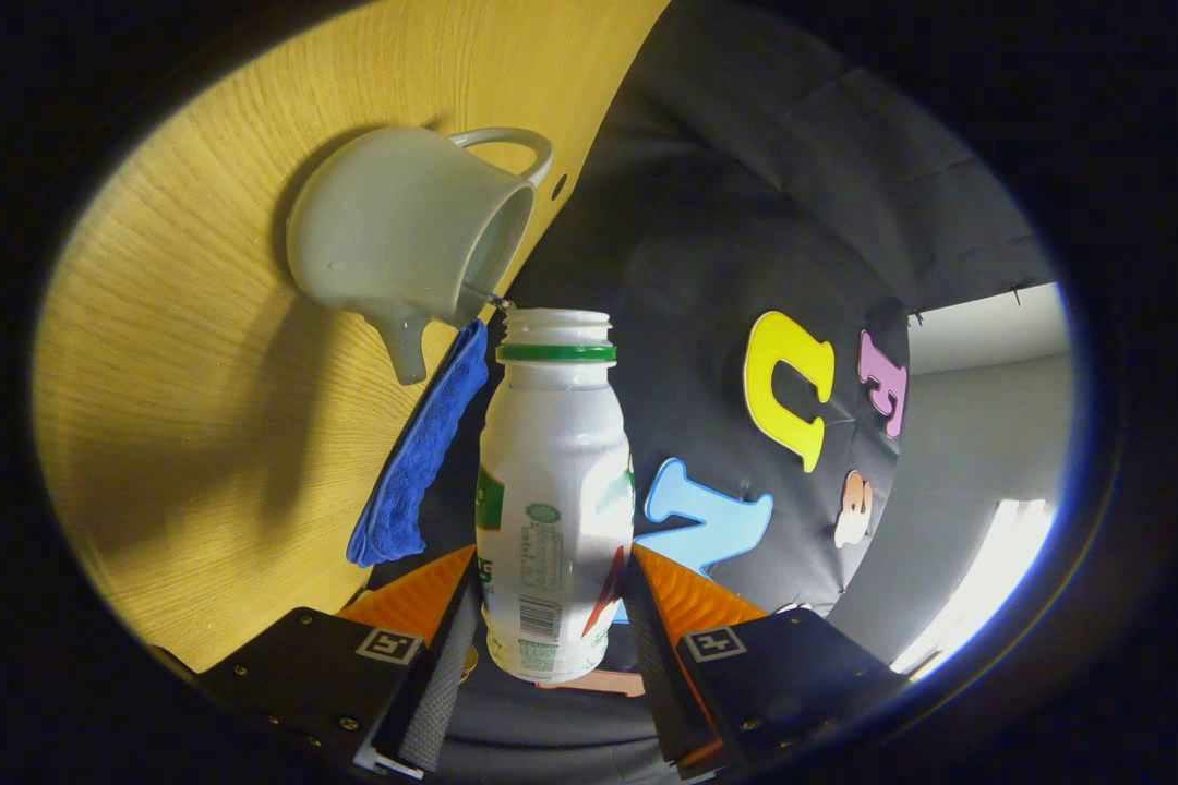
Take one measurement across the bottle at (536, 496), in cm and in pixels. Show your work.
Actual size ≈ 4.8 cm
Edge pixels: (476, 496), (634, 496)
Size in the image = 634 − 476 = 158 px
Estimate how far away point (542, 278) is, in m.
0.56
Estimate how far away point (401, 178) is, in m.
0.07
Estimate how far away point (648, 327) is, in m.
0.55
